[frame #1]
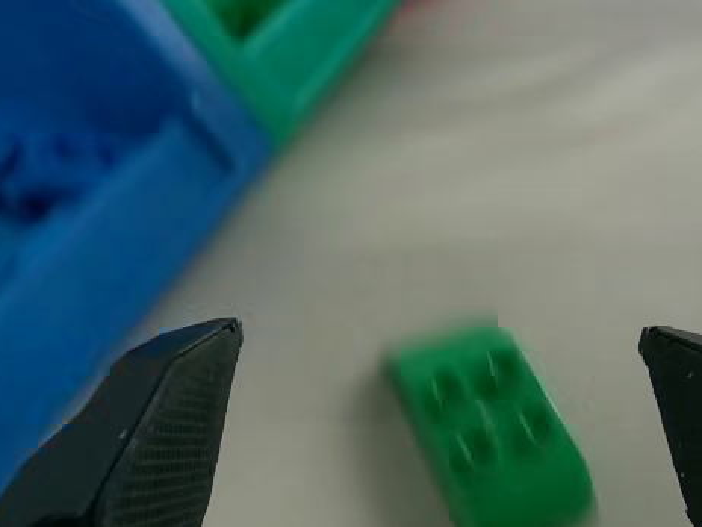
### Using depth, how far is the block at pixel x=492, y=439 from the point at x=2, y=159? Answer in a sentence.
As the crow flies, the block at pixel x=492, y=439 to the point at x=2, y=159 is 0.182 m.

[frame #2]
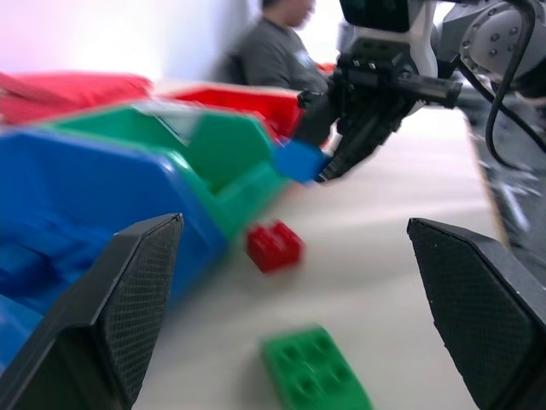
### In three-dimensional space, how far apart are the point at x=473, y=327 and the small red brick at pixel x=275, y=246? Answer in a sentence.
A straight line from the point at x=473, y=327 to the small red brick at pixel x=275, y=246 would be 0.159 m long.

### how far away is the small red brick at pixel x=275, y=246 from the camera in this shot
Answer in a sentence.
The distance from the camera to the small red brick at pixel x=275, y=246 is 0.224 m.

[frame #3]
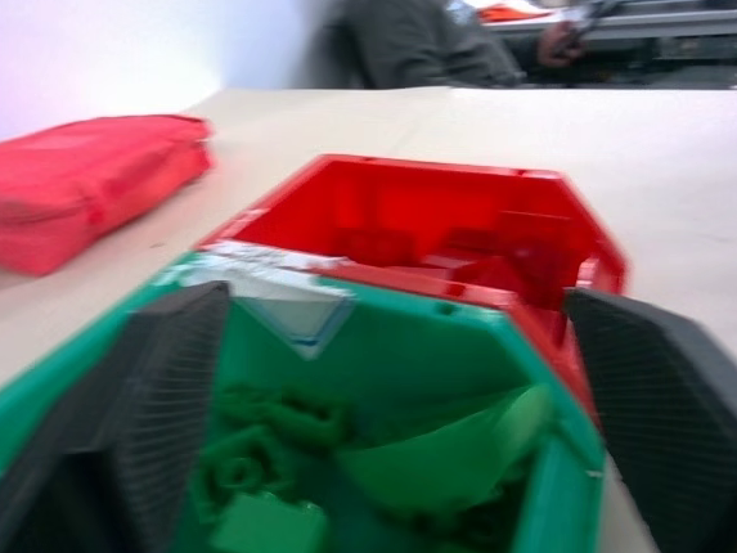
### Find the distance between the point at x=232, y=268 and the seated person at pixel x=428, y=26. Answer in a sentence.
The distance separating the point at x=232, y=268 and the seated person at pixel x=428, y=26 is roughly 0.852 m.

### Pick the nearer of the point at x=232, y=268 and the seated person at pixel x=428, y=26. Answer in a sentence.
In the depth comparison of the point at x=232, y=268 and the seated person at pixel x=428, y=26, the closer one is the point at x=232, y=268.

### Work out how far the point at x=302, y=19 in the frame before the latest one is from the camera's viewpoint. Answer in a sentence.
The point at x=302, y=19 in the frame before the latest one is at a depth of 1.087 m.

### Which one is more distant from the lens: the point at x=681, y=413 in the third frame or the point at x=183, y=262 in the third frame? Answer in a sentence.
Of the point at x=681, y=413 in the third frame and the point at x=183, y=262 in the third frame, the more distant from the viewpoint is the point at x=183, y=262 in the third frame.

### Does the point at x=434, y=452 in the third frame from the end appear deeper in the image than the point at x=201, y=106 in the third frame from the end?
no

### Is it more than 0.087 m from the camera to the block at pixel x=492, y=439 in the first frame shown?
yes

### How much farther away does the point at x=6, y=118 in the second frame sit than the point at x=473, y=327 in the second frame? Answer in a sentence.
The point at x=6, y=118 in the second frame is farther from the camera than the point at x=473, y=327 in the second frame by 0.393 m.

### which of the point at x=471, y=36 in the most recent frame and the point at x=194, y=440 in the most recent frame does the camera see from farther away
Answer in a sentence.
Of the point at x=471, y=36 in the most recent frame and the point at x=194, y=440 in the most recent frame, the camera is farther from the point at x=471, y=36 in the most recent frame.

